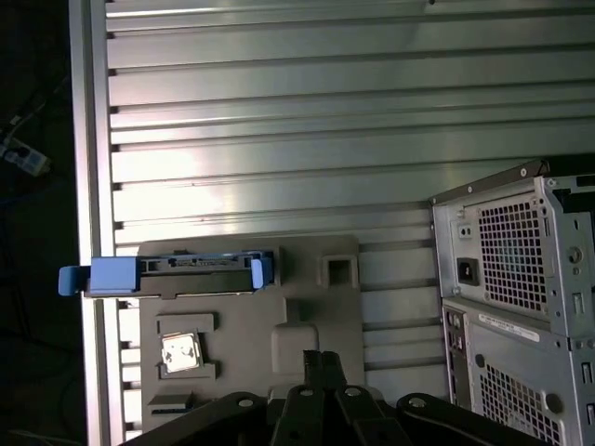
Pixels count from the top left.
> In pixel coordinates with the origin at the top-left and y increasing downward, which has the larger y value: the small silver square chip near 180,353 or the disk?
the small silver square chip
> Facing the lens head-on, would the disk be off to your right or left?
right
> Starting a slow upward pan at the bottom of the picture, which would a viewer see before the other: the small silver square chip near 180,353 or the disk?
the small silver square chip
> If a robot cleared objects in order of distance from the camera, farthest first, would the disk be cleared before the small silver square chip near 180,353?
no
